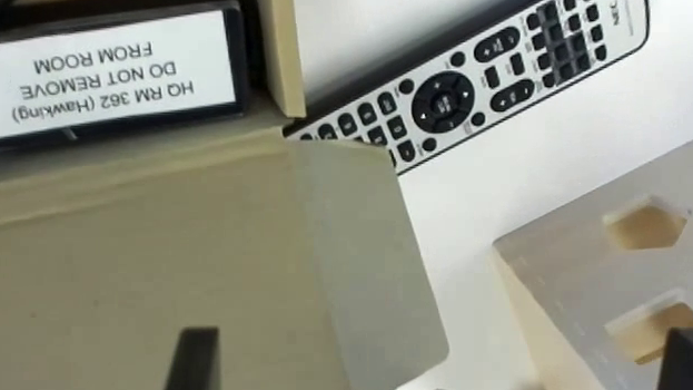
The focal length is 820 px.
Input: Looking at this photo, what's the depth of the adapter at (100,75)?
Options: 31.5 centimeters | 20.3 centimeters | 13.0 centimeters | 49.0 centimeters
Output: 31.5 centimeters
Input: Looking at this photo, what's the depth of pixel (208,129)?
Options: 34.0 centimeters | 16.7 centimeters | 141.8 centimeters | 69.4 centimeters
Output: 34.0 centimeters
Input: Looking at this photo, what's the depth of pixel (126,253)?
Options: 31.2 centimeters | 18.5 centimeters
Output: 31.2 centimeters
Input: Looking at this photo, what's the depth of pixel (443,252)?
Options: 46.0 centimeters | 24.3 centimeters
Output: 46.0 centimeters
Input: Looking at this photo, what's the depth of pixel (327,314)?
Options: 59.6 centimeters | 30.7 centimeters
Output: 30.7 centimeters
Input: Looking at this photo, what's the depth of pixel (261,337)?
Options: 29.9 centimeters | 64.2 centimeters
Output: 29.9 centimeters
